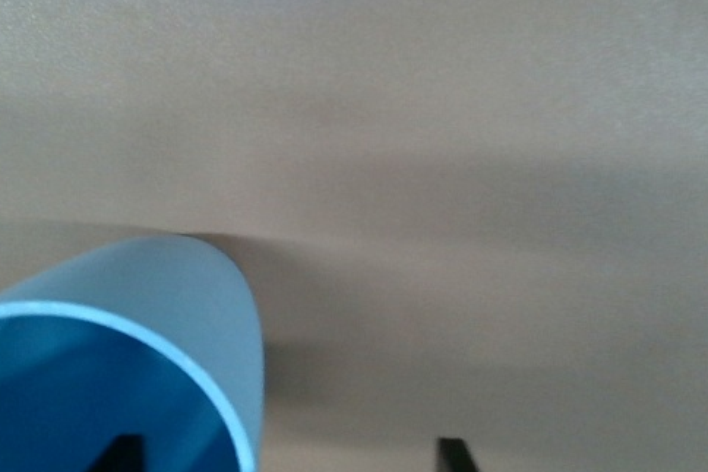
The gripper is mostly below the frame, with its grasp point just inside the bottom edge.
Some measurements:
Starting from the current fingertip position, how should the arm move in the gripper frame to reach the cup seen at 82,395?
Left by 0.068m, then up by 0.012m, then forward by 0.016m
